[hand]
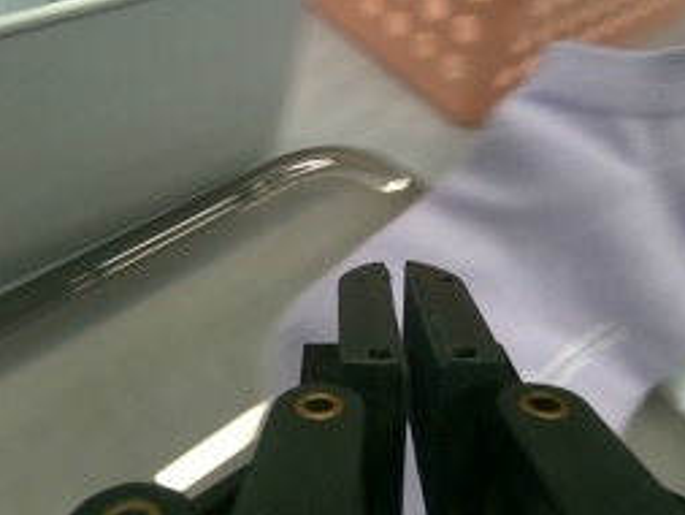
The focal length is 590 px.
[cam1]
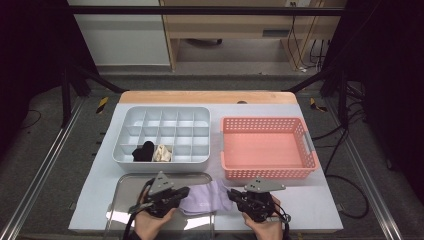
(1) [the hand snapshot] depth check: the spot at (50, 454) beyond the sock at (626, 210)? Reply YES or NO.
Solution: NO.
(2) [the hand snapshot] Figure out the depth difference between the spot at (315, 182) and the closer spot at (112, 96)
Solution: About 6.7 cm further away.
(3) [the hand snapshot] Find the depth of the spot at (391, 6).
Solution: Somewhere near 23.0 cm.
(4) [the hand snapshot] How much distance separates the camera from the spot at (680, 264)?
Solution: The spot at (680, 264) sits about 16.1 cm away.
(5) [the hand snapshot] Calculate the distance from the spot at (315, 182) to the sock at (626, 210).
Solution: roughly 9.7 cm
